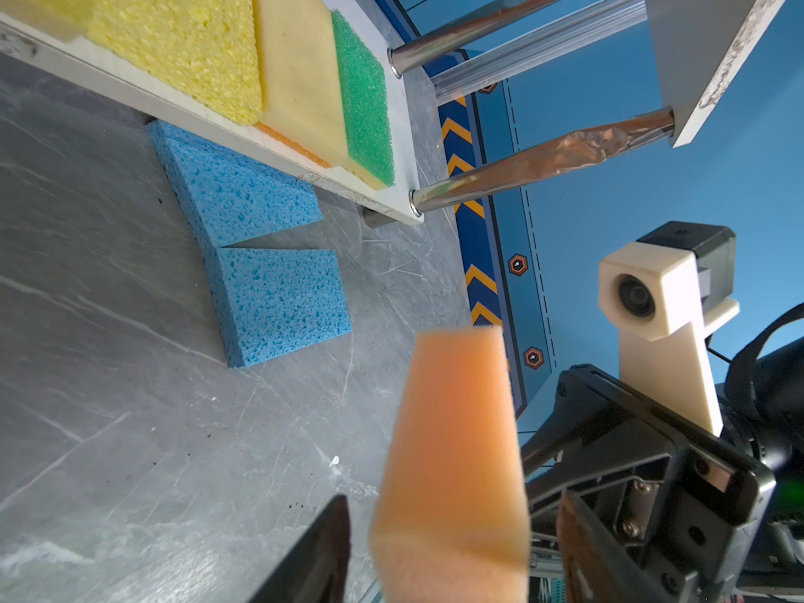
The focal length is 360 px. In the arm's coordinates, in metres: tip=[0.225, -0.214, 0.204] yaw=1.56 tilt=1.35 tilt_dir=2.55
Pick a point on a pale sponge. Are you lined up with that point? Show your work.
Pale sponge: at (449, 531)
Spot straight below the gripper: (48, 519)
Gap right in the picture ≈ -0.032 m (measured in the arm's xy plane; from this camera angle, the point appears right of the landing spot)
Gap up in the picture ≈ -0.002 m
Picture right, in the arm's axes = (cos(yaw), sin(yaw)) = (cos(1.56), sin(1.56)) = (0.011, 1.000)
Picture up, in the arm's axes = (-sin(yaw), cos(yaw)) = (-1.000, 0.011)
Move = gap right × picture right + gap up × picture up = -0.032 × (0.011, 1.000) + (-0.002) × (-1.000, 0.011) = (0.002, -0.032) m
New position = tip + move = (0.225, -0.214) + (0.002, -0.032) = (0.227, -0.246) m
Distance to move = √(0.002² + (-0.032)²) = 0.032 m
Lined up (within 0.02 m)? 0.032 ≥ 0.02, so no
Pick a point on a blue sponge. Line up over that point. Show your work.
Blue sponge: at (279, 295)
Spot straight below the gripper: (48, 519)
Gap right in the picture ≈ 0.071 m
Gap up in the picture ≈ 0.142 m
Picture right, in the arm's axes = (cos(yaw), sin(yaw)) = (cos(1.56), sin(1.56)) = (0.011, 1.000)
Picture up, in the arm's axes = (-sin(yaw), cos(yaw)) = (-1.000, 0.011)
Move = gap right × picture right + gap up × picture up = 0.071 × (0.011, 1.000) + 0.142 × (-1.000, 0.011) = (-0.141, 0.073) m
New position = tip + move = (0.225, -0.214) + (-0.141, 0.073) = (0.084, -0.141) m
Distance to move = √((-0.141)² + 0.073²) = 0.159 m
Already lined up (within 0.02 m)? 0.159 ≥ 0.02, so no
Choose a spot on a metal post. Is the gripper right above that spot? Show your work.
Metal post: at (586, 147)
Spot straight below the gripper: (48, 519)
Gap right in the picture ≈ 0.170 m
Gap up in the picture ≈ 0.294 m
Picture right, in the arm's axes = (cos(yaw), sin(yaw)) = (cos(1.56), sin(1.56)) = (0.011, 1.000)
Picture up, in the arm's axes = (-sin(yaw), cos(yaw)) = (-1.000, 0.011)
Move = gap right × picture right + gap up × picture up = 0.170 × (0.011, 1.000) + 0.294 × (-1.000, 0.011) = (-0.292, 0.173) m
New position = tip + move = (0.225, -0.214) + (-0.292, 0.173) = (-0.067, -0.041) m
Distance to move = √((-0.292)² + 0.173²) = 0.339 m
Lined up (within 0.02 m)? 0.339 ≥ 0.02, so no
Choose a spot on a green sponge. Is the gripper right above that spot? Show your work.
Green sponge: at (364, 88)
Spot straight below the gripper: (48, 519)
Gap right in the picture ≈ 0.046 m
Gap up in the picture ≈ 0.304 m
Picture right, in the arm's axes = (cos(yaw), sin(yaw)) = (cos(1.56), sin(1.56)) = (0.011, 1.000)
Picture up, in the arm's axes = (-sin(yaw), cos(yaw)) = (-1.000, 0.011)
Move = gap right × picture right + gap up × picture up = 0.046 × (0.011, 1.000) + 0.304 × (-1.000, 0.011) = (-0.303, 0.049) m
New position = tip + move = (0.225, -0.214) + (-0.303, 0.049) = (-0.078, -0.165) m
Distance to move = √((-0.303)² + 0.049²) = 0.307 m
Lined up (within 0.02 m)? 0.307 ≥ 0.02, so no
